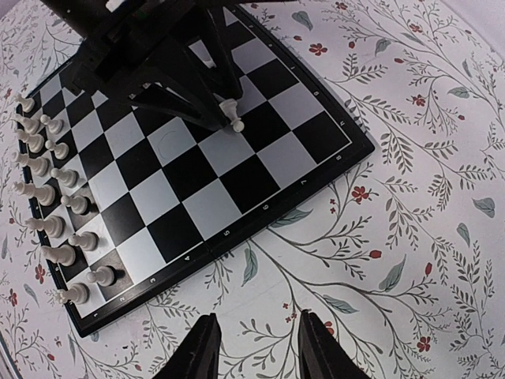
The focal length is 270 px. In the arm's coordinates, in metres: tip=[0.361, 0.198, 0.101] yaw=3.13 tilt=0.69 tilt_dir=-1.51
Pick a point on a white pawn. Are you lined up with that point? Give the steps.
White pawn: at (60, 149)
Going straight down, the gripper lands at: (265, 291)
Error right in the image: about -0.180 m
Error up in the image: about 0.114 m
Image right, in the arm's axes = (cos(yaw), sin(yaw)) = (cos(3.13), sin(3.13)) = (-1.000, 0.012)
Image up, in the arm's axes = (-sin(yaw), cos(yaw)) = (-0.012, -1.000)
Move = error right * image right + error up * image up = -0.180 * (-1.000, 0.012) + 0.114 * (-0.012, -1.000) = (0.179, -0.116) m
Goal = tip + move = (0.361, 0.198) + (0.179, -0.116) = (0.540, 0.082) m
Distance to move = sqrt(0.179^2 + (-0.116)^2) = 0.213 m
Lined up (within 0.02 m)? 0.213 >= 0.02, so no
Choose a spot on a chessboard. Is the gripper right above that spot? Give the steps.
Chessboard: at (177, 193)
Going straight down, the gripper lands at: (265, 291)
Error right in the image: about -0.060 m
Error up in the image: about 0.071 m
Image right, in the arm's axes = (cos(yaw), sin(yaw)) = (cos(3.13), sin(3.13)) = (-1.000, 0.012)
Image up, in the arm's axes = (-sin(yaw), cos(yaw)) = (-0.012, -1.000)
Move = error right * image right + error up * image up = -0.060 * (-1.000, 0.012) + 0.071 * (-0.012, -1.000) = (0.059, -0.072) m
Goal = tip + move = (0.361, 0.198) + (0.059, -0.072) = (0.420, 0.126) m
Distance to move = sqrt(0.059^2 + (-0.072)^2) = 0.093 m
Lined up (within 0.02 m)? 0.093 >= 0.02, so no
